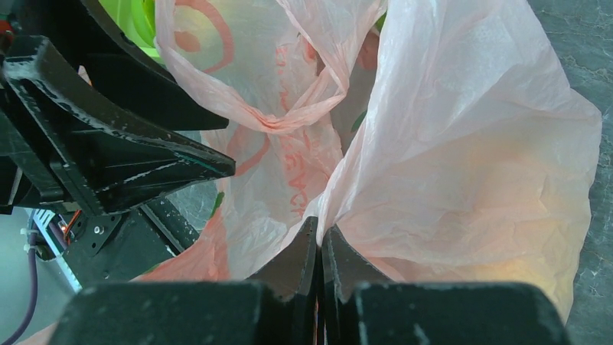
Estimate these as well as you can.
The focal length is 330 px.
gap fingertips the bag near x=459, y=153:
4.6 in.
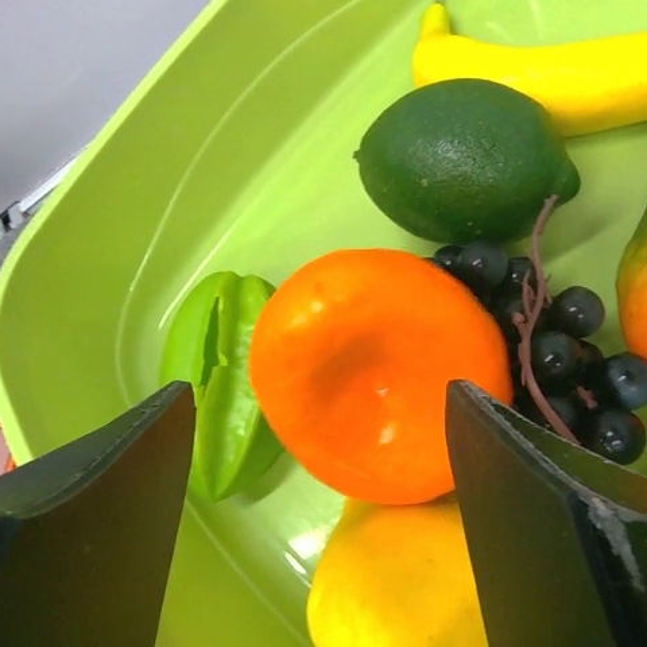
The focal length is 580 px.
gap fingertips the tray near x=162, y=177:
7.1 in.
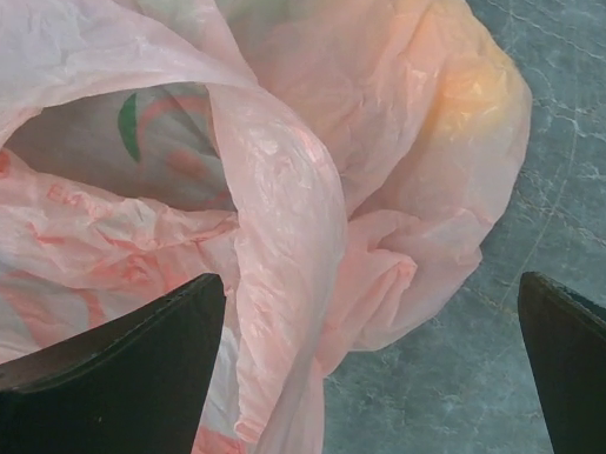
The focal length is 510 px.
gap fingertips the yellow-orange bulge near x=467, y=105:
5.2 in.
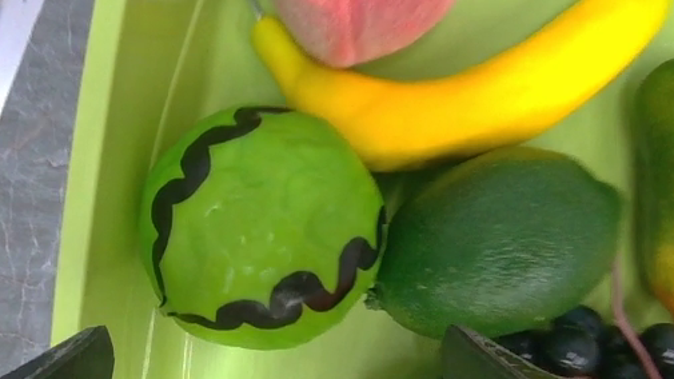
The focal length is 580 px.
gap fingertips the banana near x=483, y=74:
4.9 in.
